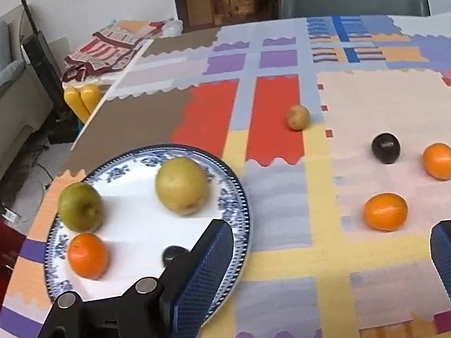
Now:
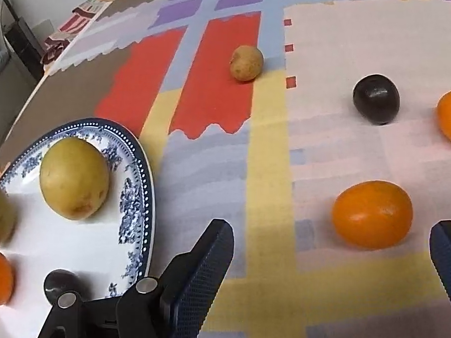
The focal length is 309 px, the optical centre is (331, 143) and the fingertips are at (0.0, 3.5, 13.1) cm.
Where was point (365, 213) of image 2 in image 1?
[382, 210]
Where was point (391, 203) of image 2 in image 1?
[397, 203]
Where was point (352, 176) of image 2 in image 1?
[373, 192]
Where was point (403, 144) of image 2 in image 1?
[403, 175]
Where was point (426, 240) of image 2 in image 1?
[422, 231]
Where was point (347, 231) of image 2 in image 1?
[373, 219]
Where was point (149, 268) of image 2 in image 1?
[250, 244]
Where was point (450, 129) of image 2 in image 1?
[431, 168]
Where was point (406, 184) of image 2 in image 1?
[405, 197]
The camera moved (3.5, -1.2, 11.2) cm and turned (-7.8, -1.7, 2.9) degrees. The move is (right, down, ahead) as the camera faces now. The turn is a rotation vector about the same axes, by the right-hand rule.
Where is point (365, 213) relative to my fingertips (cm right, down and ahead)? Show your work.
Same point in image 1: (382, 210)
Lens distortion: small
Without the rotation = (382, 210) rotated by (7.8, 1.7, -2.9) degrees = (393, 164)
Shift in y = 164 - 213 = -49 px
Pixels from centre = 164 - 143 = 21 px
Depth = (focal length * move down - pixels from centre * move ahead) / shift = (309 * (-1.2) - 21 * 11.2) / (-49) = (-370.8 - 235.2) / (-49) = -606 / (-49) = 12.4 cm
Right of the camera = (x - centre x) * depth / focal length = (365 - 331) * 12.4 / 309 = 1.4 cm
Down from the camera = (y - centre y) * depth / focal length = (213 - 143) * 12.4 / 309 = 2.8 cm
Offset = (right, down, depth) - fingertips = (1.4, 2.8, 12.4) - (0.0, 3.5, 13.1) = (1.4, -0.7, -0.7) cm
Would the fingertips close on that exact spot? yes
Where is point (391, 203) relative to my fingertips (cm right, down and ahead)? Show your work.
Same point in image 1: (397, 203)
Lens distortion: small
Without the rotation = (397, 203) rotated by (7.8, 1.7, -2.9) degrees = (407, 157)
Shift in y = 157 - 203 = -46 px
Pixels from centre = 157 - 143 = 14 px
Depth = (focal length * move down - pixels from centre * move ahead) / shift = (309 * (-1.2) - 14 * 11.2) / (-46) = (-370.8 - 156.8) / (-46) = -527.6 / (-46) = 11.5 cm
Right of the camera = (x - centre x) * depth / focal length = (391 - 331) * 11.5 / 309 = 2.2 cm
Down from the camera = (y - centre y) * depth / focal length = (203 - 143) * 11.5 / 309 = 2.2 cm
Offset = (right, down, depth) - fingertips = (2.2, 2.2, 11.5) - (0.0, 3.5, 13.1) = (2.2, -1.3, -1.6) cm
Would the fingertips close on that exact spot? maybe
